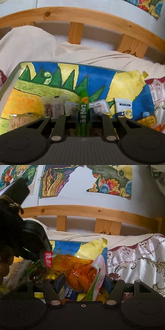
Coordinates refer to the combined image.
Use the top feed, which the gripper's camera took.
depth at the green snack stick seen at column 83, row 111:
5.6 in
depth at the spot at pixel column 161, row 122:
6.5 in
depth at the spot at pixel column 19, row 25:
10.2 in
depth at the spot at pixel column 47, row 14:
9.7 in
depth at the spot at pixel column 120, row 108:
7.4 in
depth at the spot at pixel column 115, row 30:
10.8 in
